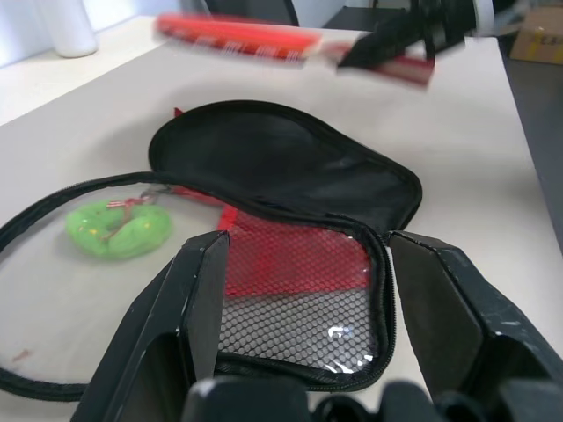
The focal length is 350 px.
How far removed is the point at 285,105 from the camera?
394 millimetres

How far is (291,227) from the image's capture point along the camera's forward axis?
0.844 feet

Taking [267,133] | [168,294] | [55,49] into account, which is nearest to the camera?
[168,294]

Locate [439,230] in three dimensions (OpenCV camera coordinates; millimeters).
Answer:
(119, 14, 260)

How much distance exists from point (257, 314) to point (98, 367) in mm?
153

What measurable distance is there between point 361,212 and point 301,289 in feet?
0.297

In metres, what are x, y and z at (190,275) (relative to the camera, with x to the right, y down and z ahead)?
(-0.018, 0.013, 0.070)

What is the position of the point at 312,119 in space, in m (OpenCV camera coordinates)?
(0.034, -0.103, 0.382)

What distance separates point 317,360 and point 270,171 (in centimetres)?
18.3

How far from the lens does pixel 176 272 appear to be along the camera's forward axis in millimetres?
71

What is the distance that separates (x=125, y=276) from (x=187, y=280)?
18.2 cm

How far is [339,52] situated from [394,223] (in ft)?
0.489

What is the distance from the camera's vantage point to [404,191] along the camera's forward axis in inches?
11.64

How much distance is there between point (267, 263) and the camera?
0.765 ft

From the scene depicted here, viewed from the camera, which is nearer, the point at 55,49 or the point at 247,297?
the point at 247,297

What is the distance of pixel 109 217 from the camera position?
0.859ft

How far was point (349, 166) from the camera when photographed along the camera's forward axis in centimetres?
32.7

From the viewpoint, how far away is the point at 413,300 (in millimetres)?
86

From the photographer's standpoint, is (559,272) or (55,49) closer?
(559,272)

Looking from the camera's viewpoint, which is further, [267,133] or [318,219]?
[267,133]

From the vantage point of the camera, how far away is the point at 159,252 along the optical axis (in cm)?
24.1

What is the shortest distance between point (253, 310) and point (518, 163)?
0.292m

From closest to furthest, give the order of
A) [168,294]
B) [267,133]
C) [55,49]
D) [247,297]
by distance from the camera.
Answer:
[168,294] < [247,297] < [267,133] < [55,49]
